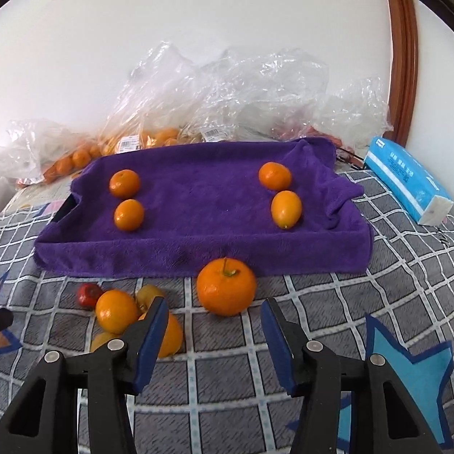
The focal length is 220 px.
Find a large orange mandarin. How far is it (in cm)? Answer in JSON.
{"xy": [227, 283], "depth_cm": 14.4}
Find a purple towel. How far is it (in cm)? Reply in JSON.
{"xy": [202, 196], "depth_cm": 26.0}
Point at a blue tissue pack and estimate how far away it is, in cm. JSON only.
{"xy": [391, 157], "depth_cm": 23.4}
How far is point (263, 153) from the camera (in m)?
0.306
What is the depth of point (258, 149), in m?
0.305
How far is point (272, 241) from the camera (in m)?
0.164
